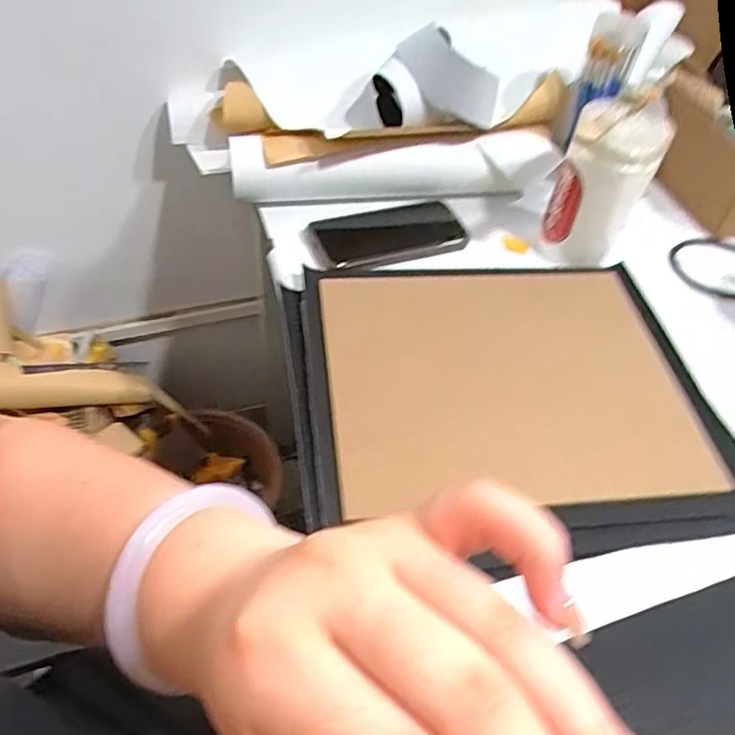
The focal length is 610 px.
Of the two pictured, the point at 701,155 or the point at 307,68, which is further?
the point at 307,68

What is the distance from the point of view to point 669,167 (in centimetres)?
73.9

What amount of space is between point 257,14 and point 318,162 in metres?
0.202

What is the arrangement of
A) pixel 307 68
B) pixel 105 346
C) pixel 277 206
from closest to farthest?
1. pixel 277 206
2. pixel 307 68
3. pixel 105 346

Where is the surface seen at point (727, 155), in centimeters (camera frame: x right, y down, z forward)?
(40.3, -23.8, 68.1)

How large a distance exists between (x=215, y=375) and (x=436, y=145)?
24.52 inches

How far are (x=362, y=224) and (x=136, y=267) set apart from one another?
15.83 inches

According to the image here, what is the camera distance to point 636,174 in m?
0.554

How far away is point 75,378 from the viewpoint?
2.736 ft

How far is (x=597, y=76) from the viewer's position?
64.3 centimetres

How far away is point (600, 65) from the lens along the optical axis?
2.088 feet

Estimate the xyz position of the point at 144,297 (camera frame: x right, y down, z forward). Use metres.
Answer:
(-0.349, -0.109, 0.951)

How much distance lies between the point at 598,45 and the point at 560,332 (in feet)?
1.031

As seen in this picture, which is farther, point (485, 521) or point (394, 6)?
point (394, 6)

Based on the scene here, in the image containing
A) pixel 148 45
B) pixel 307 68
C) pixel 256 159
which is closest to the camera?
pixel 256 159

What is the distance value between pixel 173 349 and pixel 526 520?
3.169 ft

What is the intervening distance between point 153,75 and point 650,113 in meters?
0.644

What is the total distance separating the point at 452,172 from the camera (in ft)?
2.198

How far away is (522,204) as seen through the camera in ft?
2.420

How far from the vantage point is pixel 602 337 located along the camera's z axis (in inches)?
21.39

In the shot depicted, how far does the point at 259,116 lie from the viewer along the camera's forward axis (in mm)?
721

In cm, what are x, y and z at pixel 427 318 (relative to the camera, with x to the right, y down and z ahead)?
(5.7, -4.6, 57.0)
